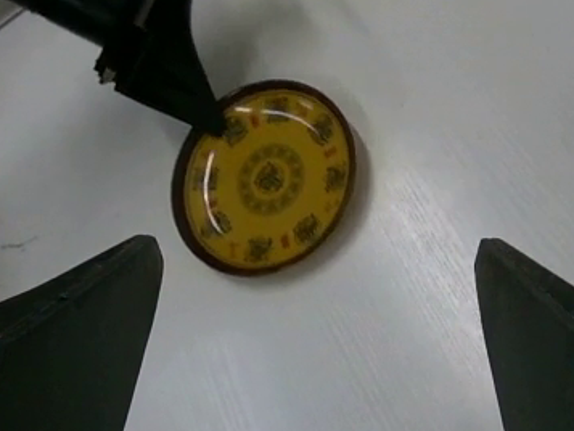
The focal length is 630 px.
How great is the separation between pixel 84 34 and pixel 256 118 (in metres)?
0.14

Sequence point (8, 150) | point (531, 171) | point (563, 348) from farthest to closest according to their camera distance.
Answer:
point (8, 150), point (531, 171), point (563, 348)

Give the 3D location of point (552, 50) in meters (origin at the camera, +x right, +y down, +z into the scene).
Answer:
(0.186, -0.115, 0.421)

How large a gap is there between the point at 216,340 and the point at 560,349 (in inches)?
15.12

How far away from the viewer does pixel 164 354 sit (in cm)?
47.5

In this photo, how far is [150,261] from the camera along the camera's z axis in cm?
14.9

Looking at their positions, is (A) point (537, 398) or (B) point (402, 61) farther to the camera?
(B) point (402, 61)

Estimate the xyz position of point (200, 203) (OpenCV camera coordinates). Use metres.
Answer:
(-0.065, -0.010, 0.487)

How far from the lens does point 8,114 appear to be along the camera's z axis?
0.64 m

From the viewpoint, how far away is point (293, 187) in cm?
46.1

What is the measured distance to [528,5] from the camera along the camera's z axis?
0.44 metres

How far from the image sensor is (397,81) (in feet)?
1.53

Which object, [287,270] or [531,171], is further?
[287,270]

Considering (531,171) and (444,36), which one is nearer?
(531,171)

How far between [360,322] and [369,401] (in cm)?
4.9

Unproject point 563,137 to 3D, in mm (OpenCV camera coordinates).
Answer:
(182, -51, 398)

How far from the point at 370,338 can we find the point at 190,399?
0.446 feet

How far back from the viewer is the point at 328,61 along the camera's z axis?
0.50 meters

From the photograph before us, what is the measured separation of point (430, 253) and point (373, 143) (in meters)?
0.09

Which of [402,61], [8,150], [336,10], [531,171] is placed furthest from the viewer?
[8,150]

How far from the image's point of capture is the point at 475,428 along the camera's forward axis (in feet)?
1.21

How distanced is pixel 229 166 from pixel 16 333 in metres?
0.40

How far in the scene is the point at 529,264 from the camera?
12.0cm
